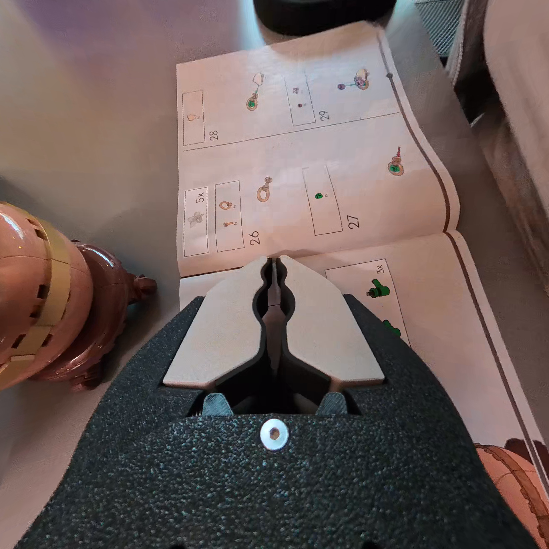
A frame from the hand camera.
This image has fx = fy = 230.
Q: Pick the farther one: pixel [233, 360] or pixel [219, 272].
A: Pixel [219, 272].
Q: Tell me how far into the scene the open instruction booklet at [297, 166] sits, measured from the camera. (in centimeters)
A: About 16.4 cm.
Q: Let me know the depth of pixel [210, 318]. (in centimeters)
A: About 8.5 cm.
